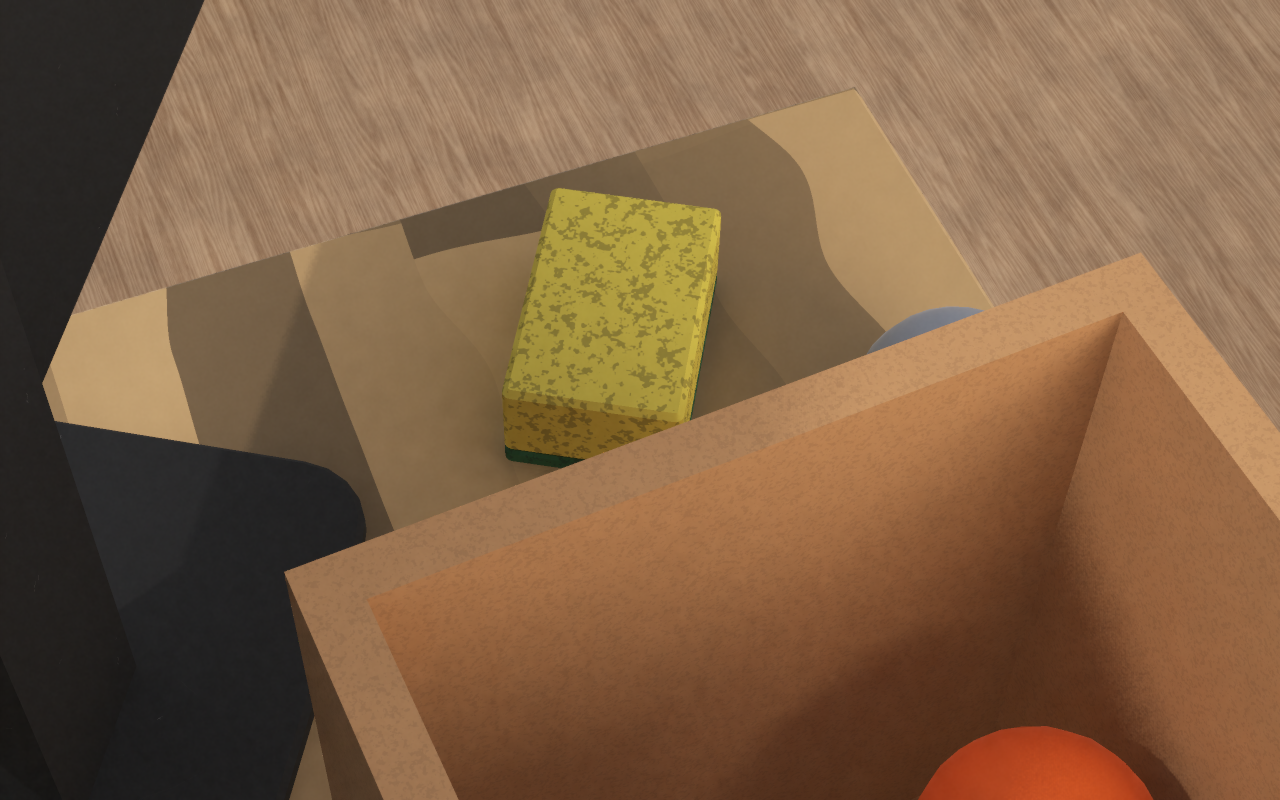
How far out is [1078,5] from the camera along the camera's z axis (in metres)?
2.026

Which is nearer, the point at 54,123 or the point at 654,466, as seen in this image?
the point at 654,466

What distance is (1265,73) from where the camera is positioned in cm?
198.0

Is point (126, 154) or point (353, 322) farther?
point (353, 322)

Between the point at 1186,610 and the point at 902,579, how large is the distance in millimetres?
69

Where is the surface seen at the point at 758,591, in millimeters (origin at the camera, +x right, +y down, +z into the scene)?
(27, 44, 512)

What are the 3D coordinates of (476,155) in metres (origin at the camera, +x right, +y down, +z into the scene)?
(-0.139, -0.208, 1.907)

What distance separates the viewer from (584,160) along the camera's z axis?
190.5cm

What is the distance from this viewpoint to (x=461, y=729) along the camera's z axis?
19.67 inches

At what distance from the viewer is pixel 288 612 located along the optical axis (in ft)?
2.236

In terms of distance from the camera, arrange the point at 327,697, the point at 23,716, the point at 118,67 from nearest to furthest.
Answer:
1. the point at 327,697
2. the point at 23,716
3. the point at 118,67

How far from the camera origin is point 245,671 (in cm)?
66.9

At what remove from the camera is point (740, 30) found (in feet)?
6.562

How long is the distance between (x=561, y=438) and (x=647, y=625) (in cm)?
21.6

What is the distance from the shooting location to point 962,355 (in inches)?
18.84

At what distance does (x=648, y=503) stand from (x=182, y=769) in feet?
0.813

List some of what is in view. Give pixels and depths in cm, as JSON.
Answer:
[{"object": "sponge", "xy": [609, 326], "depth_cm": 71.4}]

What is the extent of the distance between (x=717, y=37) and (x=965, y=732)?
4.668ft
